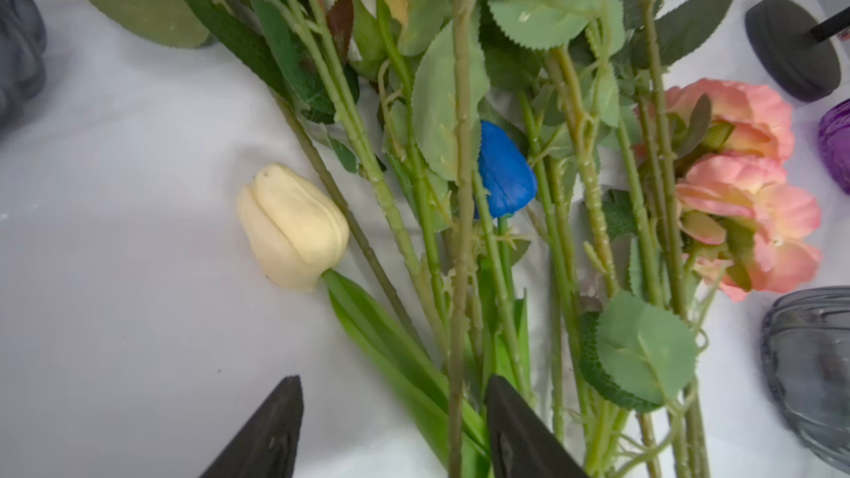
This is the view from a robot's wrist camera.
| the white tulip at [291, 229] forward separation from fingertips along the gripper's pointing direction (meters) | 0.025 |
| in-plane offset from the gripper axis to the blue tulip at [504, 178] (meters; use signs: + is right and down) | (0.046, -0.042) |
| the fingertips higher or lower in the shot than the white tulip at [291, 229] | lower |
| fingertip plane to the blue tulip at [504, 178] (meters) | 0.063 |
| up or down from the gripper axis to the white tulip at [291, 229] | up |
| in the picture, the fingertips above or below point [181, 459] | above |
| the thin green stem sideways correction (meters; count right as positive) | 0.018 |
